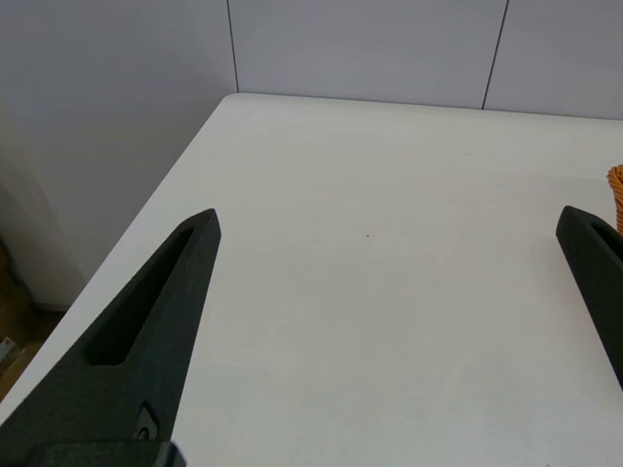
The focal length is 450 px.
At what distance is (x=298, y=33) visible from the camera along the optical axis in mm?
644

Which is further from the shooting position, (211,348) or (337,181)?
(337,181)

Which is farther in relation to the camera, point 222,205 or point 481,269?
point 222,205

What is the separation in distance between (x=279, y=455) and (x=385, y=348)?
11.0 centimetres

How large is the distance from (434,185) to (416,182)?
0.02 meters

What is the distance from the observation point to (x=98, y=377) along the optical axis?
0.07 meters

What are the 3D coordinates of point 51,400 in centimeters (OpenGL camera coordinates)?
(-3.8, -2.5, -7.0)

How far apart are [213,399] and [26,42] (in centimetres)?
66.3

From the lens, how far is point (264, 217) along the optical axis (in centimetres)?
46.4

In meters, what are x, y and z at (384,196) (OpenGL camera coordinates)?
(0.081, 0.041, -0.495)

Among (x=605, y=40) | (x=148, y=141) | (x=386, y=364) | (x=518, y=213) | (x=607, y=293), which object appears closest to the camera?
(x=607, y=293)

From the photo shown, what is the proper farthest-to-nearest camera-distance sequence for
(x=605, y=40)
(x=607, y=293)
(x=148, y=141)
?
(x=148, y=141)
(x=605, y=40)
(x=607, y=293)

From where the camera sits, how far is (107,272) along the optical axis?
0.40 meters

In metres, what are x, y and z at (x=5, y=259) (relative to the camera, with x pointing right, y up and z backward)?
(-0.707, -0.062, -1.125)

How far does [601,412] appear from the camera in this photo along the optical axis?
29.3 cm

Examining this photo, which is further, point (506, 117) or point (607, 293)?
point (506, 117)

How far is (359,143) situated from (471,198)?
0.17 metres

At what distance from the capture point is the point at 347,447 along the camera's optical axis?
283 millimetres

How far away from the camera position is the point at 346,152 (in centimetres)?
56.8

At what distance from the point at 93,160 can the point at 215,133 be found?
35.5 centimetres

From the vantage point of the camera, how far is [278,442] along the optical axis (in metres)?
0.29

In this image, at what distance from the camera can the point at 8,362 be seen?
121.4 cm

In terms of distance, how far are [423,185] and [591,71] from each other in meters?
0.35
